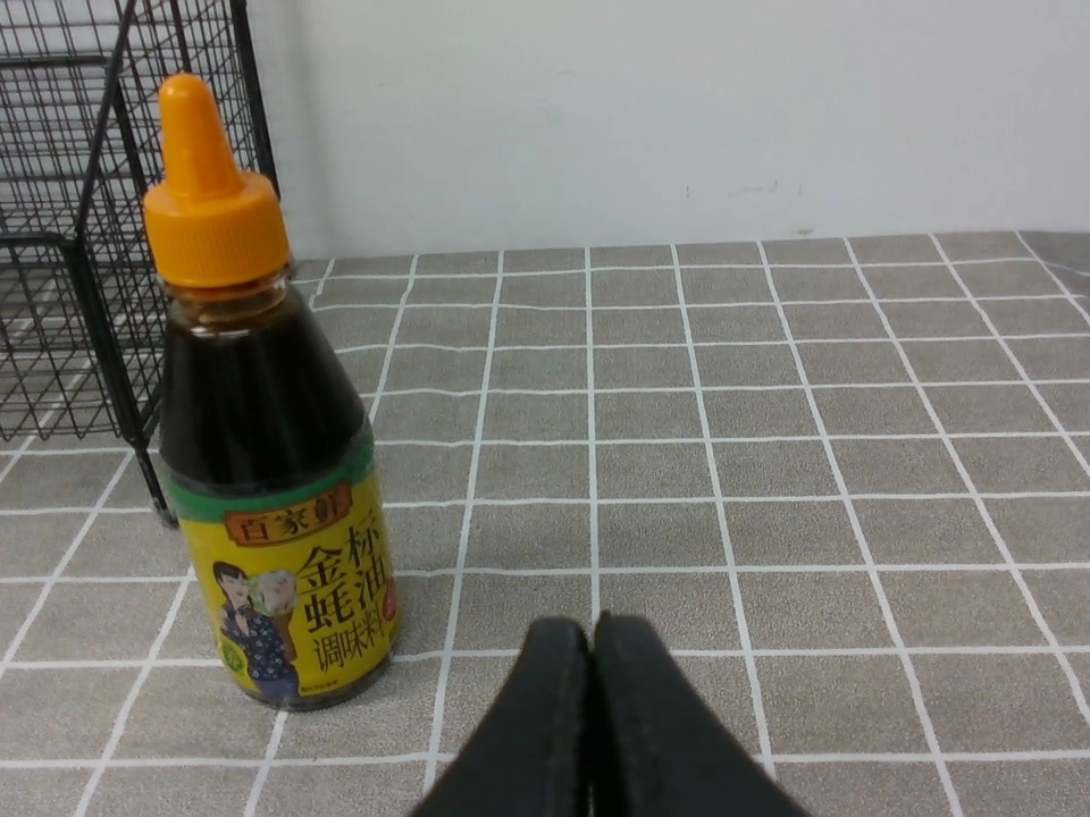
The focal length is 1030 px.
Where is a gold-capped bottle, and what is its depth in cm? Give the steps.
Location: (265, 421)
Opposite edges: (161, 406), (346, 373)
Size in the image = √((346 - 161)² + (406 - 373)²) = 188 px
Actual size ≈ 4.8 cm
Distance from the camera = focal length × actual size / size in the image = 1030 × 4.8 / 188 = 26.3 cm
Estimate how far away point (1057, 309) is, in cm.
52.4
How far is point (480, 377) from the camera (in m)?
0.485
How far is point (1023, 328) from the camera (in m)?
0.507
